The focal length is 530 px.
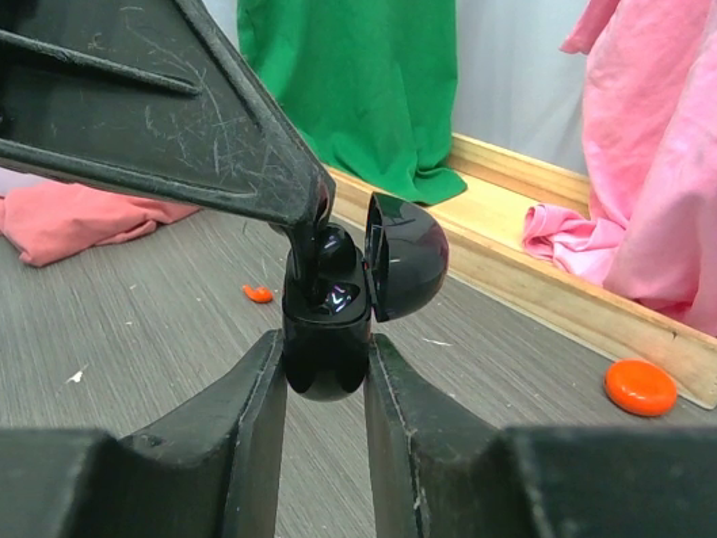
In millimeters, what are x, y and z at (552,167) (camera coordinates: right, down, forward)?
(238, -125, 667)

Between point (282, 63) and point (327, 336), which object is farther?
point (282, 63)

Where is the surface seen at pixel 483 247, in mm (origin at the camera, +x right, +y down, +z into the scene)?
(116, -20, 503)

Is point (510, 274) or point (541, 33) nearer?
point (510, 274)

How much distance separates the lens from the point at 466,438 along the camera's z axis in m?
0.074

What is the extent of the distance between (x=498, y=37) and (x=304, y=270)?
0.745 m

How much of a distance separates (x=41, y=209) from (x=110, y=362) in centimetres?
25.2

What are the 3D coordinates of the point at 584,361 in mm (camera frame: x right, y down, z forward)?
(188, 77, 450)

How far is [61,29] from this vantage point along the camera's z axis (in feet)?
0.357

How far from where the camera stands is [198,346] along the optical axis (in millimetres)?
437

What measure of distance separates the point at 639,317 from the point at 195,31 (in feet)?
1.347

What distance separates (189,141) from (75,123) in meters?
0.025

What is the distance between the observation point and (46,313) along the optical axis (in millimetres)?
459

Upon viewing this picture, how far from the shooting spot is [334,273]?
12.1cm

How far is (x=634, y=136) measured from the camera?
553 millimetres

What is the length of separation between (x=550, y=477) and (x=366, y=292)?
8.8cm

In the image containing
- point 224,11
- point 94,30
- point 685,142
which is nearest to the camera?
point 94,30

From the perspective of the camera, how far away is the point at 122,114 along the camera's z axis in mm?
111

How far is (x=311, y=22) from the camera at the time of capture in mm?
604

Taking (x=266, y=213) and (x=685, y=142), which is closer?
(x=266, y=213)

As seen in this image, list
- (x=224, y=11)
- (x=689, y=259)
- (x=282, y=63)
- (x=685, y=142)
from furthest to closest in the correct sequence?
(x=224, y=11)
(x=282, y=63)
(x=689, y=259)
(x=685, y=142)

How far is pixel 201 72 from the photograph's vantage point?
0.112 metres

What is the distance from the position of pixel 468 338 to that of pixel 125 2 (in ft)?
1.317
